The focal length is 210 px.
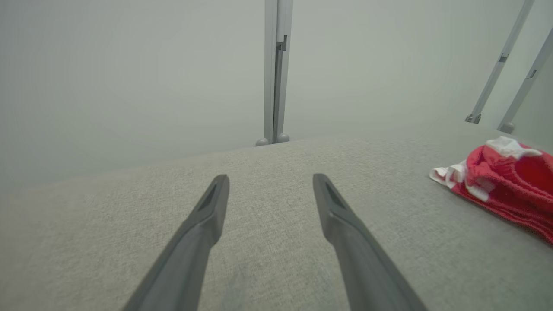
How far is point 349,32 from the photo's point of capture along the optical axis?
0.563m

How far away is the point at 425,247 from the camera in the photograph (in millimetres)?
155

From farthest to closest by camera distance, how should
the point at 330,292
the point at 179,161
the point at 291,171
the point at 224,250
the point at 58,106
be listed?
1. the point at 58,106
2. the point at 179,161
3. the point at 291,171
4. the point at 224,250
5. the point at 330,292

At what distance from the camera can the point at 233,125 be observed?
0.571 metres

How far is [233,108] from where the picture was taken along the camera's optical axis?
54.8 cm

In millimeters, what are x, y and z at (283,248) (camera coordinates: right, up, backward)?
(5, -60, -152)

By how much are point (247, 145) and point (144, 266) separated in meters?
0.494

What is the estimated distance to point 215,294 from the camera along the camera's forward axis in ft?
0.405

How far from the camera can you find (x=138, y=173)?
0.805 feet

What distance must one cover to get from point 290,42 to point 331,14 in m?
0.127

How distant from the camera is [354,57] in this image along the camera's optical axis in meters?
0.607

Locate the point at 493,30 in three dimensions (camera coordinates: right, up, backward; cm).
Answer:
(82.4, 51.4, -74.7)

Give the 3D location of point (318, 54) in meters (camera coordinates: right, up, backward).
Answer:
(0.112, 0.300, -0.565)

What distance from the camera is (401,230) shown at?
0.553 ft

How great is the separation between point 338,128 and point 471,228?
1.915ft

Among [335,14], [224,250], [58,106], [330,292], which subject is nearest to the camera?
[330,292]

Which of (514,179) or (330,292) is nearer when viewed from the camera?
(330,292)

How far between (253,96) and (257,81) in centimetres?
3.6

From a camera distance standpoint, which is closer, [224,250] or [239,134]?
[224,250]

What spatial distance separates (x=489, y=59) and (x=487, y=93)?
0.159m

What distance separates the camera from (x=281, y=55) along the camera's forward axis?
537 mm

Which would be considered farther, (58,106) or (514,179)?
(58,106)

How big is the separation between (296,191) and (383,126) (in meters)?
0.729
